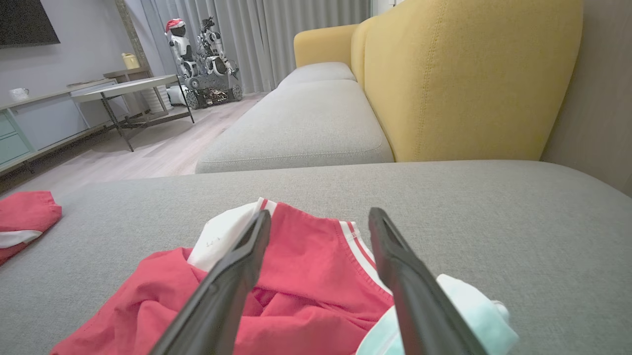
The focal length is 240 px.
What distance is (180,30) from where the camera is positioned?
305.1 cm

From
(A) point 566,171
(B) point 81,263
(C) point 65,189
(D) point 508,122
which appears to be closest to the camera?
(B) point 81,263

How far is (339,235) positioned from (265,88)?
3.87 meters

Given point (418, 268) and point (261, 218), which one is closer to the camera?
point (418, 268)

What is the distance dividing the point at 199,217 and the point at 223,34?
12.643ft

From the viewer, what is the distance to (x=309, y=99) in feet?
3.29

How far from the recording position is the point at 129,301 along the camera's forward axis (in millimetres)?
186

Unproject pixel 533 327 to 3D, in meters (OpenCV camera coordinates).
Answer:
(0.173, 0.104, 0.186)

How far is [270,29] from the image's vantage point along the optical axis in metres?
3.23

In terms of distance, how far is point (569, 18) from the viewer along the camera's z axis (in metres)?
0.39

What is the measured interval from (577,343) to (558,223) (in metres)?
0.16

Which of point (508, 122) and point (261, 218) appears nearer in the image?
point (261, 218)

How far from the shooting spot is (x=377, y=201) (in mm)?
339

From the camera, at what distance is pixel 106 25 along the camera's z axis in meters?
2.55

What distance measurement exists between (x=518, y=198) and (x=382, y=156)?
346 mm

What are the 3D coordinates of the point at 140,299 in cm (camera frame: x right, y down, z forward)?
(-13.6, 7.9, 18.4)

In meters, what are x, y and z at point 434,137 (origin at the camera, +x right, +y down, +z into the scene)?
(0.258, -0.132, 0.529)

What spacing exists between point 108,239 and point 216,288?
1.223 feet

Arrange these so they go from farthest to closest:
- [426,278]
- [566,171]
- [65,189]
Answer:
[65,189] → [566,171] → [426,278]

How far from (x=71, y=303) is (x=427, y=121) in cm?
63.6

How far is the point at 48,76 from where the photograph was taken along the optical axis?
6.622 feet

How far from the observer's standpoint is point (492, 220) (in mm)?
288

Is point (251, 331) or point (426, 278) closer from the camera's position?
point (426, 278)
